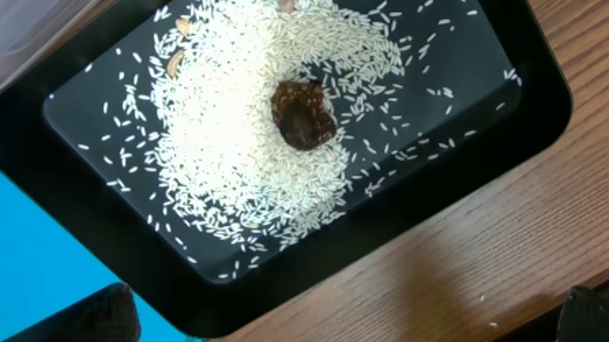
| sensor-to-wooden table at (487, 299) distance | 0.33 metres. |
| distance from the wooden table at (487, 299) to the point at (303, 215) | 0.16 metres. |
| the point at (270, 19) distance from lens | 0.25 metres. |
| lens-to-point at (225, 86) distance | 0.26 metres. |
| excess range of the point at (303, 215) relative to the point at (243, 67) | 0.04 metres. |
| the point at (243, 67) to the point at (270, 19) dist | 0.03 metres. |
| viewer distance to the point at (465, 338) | 0.34 metres. |
